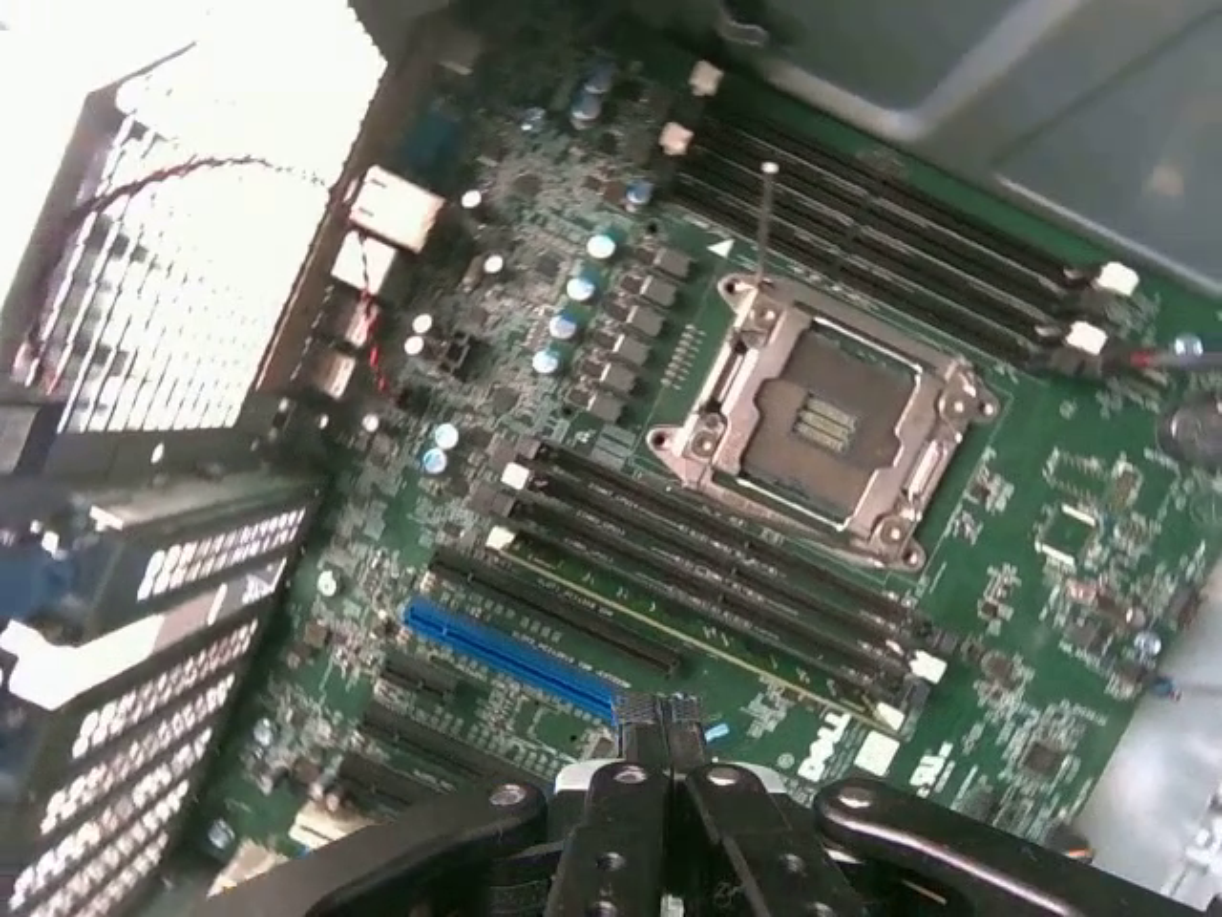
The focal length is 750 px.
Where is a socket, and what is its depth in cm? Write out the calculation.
Location: (831, 425)
Endpoints: (710, 370), (940, 478)
Size in pixels = sqrt((940 - 710)^2 + (478 - 370)^2) = 254 px
True size: about 8.5 cm
Distance = focal length * true size / size in pixels = 750 * 8.5 / 254 = 25.1 cm
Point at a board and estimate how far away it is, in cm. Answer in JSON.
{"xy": [1070, 572], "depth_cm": 25.7}
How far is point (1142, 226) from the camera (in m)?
0.231
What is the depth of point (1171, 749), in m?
0.267
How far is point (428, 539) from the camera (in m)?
0.259
